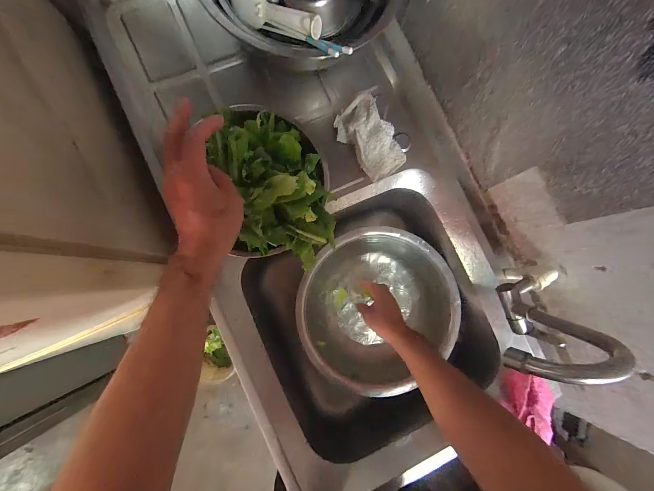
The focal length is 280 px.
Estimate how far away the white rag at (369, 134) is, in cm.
49.3
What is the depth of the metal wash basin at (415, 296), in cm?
60.1
